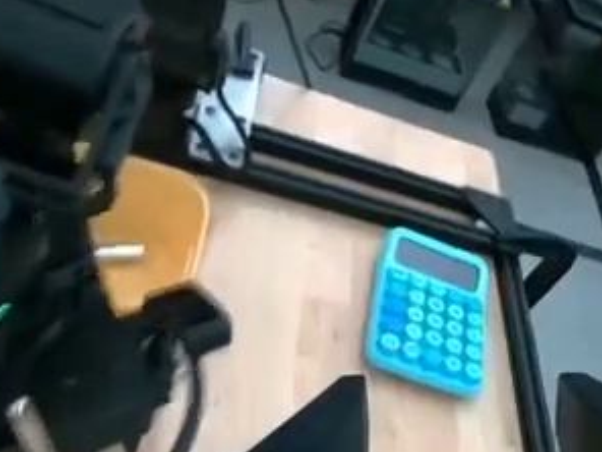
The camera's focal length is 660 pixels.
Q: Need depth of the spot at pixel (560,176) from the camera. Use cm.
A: Relative to the camera, the spot at pixel (560,176) sits at a depth of 232 cm.
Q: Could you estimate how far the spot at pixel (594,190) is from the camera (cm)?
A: Relative to the camera, the spot at pixel (594,190) sits at a depth of 234 cm.
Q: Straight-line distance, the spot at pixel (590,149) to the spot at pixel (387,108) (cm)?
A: Measured in 3D, the distance from the spot at pixel (590,149) to the spot at pixel (387,108) is 84 cm.
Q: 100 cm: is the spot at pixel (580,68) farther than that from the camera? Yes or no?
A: yes
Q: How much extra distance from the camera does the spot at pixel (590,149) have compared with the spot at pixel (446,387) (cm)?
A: Taking the spot at pixel (446,387) as the reference, the spot at pixel (590,149) is farther away by 189 cm.
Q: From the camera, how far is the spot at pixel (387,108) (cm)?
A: The spot at pixel (387,108) sits 221 cm from the camera.
